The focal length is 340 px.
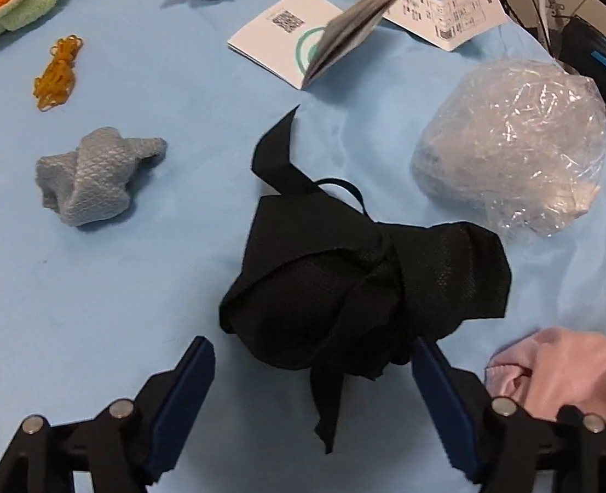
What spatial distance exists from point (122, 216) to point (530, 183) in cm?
21.4

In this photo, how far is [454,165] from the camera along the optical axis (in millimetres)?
149

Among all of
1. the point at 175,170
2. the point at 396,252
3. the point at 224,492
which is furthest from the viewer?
the point at 175,170

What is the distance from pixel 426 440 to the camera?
0.500 feet

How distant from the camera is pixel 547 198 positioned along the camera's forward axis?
0.142m

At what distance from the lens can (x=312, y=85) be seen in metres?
0.200

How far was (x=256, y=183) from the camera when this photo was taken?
0.179 meters

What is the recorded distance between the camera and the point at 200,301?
160 mm

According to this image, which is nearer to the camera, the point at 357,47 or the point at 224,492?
the point at 224,492

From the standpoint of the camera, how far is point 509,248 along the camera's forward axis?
0.186 metres

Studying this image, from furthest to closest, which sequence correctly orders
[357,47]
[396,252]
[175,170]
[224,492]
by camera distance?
[357,47] > [175,170] > [224,492] > [396,252]

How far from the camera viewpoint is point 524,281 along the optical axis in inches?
7.15

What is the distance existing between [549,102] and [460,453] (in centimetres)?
15.7

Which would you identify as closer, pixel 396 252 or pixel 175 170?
pixel 396 252

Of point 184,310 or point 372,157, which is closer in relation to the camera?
point 184,310

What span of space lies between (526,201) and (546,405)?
10.5 centimetres

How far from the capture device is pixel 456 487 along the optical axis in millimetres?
145

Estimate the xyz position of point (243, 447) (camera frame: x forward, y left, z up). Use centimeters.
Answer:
(14.5, 3.0, -10.0)

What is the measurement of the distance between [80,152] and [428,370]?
177 mm

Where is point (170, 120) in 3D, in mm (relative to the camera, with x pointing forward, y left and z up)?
(185, 81, 77)

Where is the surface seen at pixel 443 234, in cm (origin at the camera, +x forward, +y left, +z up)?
(11.9, -5.2, 0.5)

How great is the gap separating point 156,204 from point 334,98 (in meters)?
0.125

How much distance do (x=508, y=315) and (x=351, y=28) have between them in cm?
18.7
